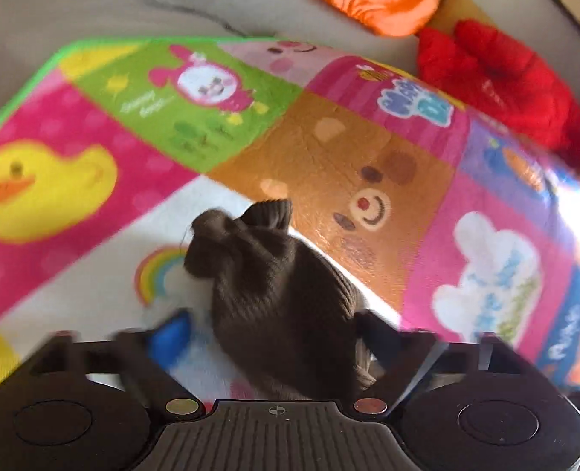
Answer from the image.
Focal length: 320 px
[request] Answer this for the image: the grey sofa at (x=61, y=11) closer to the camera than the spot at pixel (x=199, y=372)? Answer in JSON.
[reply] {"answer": false}
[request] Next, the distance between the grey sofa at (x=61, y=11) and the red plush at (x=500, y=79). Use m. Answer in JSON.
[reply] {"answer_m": 1.025}
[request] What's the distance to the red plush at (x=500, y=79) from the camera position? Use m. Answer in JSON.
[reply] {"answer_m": 0.556}
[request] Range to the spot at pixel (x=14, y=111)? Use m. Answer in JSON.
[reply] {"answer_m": 0.197}
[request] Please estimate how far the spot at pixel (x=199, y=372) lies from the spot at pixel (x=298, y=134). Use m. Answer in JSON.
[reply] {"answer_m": 0.262}
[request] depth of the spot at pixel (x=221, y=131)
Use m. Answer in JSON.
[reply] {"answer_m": 0.297}
